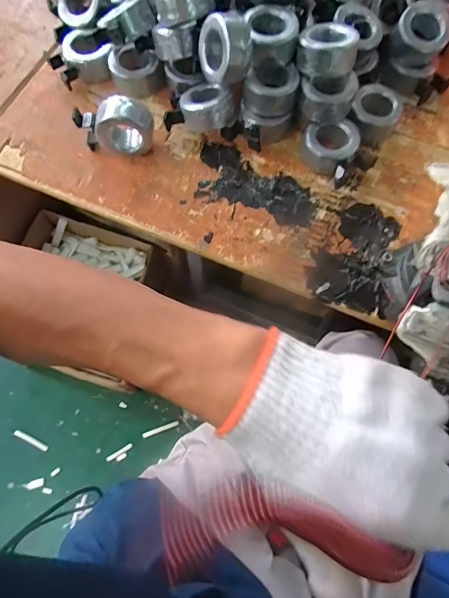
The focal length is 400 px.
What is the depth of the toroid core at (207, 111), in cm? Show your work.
Opposite edges: (179, 107), (235, 107)
Real size ≈ 7.3 cm
Size in the image = 235 - 179 = 56 px
Depth = focal length × real size / size in the image = 400 × 7.3 / 56 = 52.1 cm
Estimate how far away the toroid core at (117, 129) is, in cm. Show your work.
Opposite edges: (73, 122), (154, 122)
Real size ≈ 10.2 cm
Size in the image = 154 - 73 = 81 px
Depth = focal length × real size / size in the image = 400 × 10.2 / 81 = 50.4 cm
